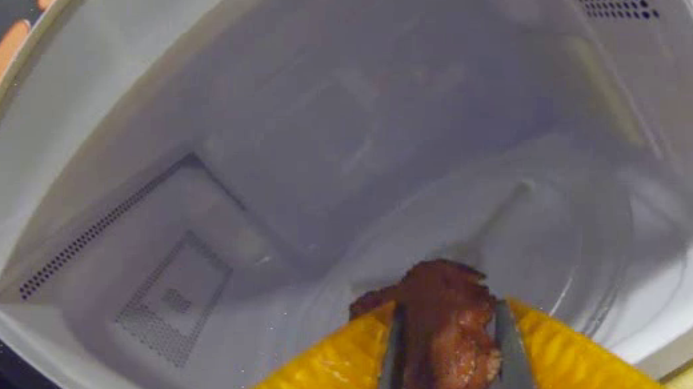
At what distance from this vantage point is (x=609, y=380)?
0.081 metres

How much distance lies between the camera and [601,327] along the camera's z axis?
0.539ft

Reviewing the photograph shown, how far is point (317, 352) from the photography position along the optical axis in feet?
0.384

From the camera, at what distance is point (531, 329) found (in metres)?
0.118

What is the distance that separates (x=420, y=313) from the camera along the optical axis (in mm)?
144

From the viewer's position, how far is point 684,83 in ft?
0.328

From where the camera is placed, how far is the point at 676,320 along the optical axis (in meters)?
0.134

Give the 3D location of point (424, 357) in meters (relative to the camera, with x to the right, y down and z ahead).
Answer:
(0.022, 0.060, 0.127)

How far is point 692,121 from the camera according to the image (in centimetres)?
11.2

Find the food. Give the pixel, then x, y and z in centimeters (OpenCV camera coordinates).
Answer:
(445, 332), at (3.0, 5.1, 12.9)
